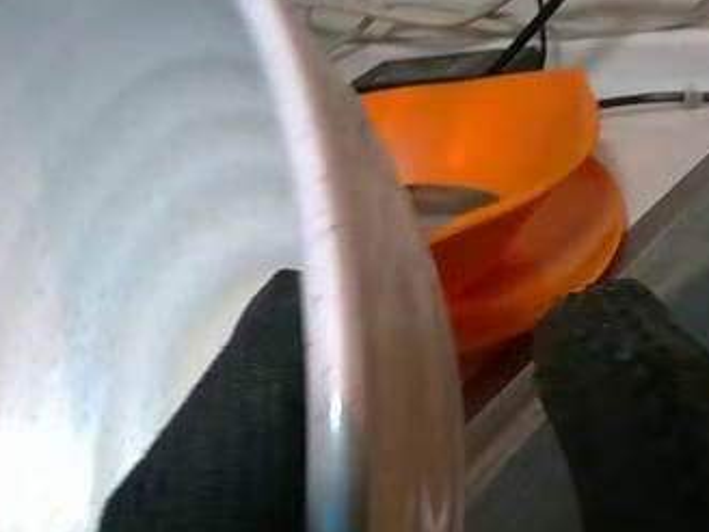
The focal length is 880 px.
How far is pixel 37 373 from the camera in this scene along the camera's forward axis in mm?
196

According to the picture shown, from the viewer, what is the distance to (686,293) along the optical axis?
0.341 metres

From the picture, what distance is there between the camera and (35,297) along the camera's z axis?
0.638 feet

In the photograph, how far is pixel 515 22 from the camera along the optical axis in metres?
0.537

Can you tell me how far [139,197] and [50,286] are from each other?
3.3cm

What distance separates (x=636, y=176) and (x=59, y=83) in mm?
319

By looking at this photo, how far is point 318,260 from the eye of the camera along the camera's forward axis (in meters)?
0.066

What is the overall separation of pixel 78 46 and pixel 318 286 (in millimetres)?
115

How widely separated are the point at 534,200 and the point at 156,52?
0.588 feet

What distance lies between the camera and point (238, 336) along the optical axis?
0.081 m

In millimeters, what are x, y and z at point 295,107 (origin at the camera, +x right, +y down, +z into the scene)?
(-5, -13, 68)

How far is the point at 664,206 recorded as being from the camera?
1.267 feet

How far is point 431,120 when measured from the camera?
0.433 m

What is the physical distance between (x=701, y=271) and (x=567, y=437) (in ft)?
0.957

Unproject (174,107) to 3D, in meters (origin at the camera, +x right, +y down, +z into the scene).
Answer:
(-0.034, -0.030, 0.162)

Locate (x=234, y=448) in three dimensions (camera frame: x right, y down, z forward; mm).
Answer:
(-9, 14, 65)

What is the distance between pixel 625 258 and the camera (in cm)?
35.9

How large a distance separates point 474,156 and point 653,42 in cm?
15.9
